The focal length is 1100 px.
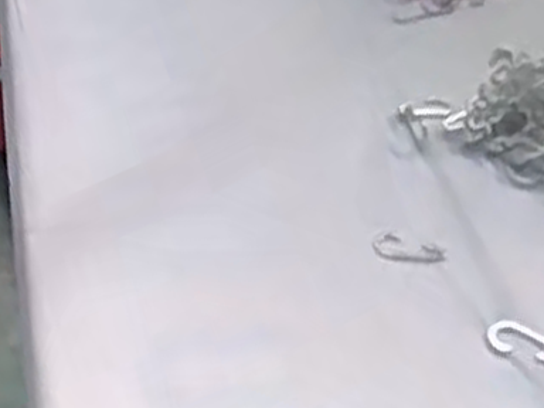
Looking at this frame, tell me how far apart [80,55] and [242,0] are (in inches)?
5.35

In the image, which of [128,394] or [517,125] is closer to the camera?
[128,394]

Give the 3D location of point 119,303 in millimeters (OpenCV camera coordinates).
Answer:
(-76, 50, 552)

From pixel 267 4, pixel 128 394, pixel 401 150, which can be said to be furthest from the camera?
pixel 267 4

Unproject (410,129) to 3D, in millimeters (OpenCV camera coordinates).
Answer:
(81, -44, 689)

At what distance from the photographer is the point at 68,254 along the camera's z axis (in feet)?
1.878

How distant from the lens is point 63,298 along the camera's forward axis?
54.8 cm

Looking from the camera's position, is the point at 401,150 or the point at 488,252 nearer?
the point at 488,252

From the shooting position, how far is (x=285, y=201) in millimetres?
632

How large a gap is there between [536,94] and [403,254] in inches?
5.57

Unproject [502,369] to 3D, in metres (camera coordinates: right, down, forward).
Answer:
(0.108, 0.079, 0.543)

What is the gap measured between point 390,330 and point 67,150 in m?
0.214

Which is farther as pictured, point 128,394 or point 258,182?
point 258,182

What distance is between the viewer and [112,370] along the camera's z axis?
519mm

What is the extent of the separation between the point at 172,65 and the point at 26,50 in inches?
3.75

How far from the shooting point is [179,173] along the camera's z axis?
25.40 inches

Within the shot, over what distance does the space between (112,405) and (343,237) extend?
0.562ft

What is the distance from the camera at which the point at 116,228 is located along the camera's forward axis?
1.961ft

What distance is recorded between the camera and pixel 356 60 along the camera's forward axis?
74.9cm

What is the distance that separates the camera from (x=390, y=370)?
541 mm

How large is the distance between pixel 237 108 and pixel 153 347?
0.688ft

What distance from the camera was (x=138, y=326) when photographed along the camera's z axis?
0.545 m

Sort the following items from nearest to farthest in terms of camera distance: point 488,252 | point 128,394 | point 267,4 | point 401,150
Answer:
point 128,394, point 488,252, point 401,150, point 267,4
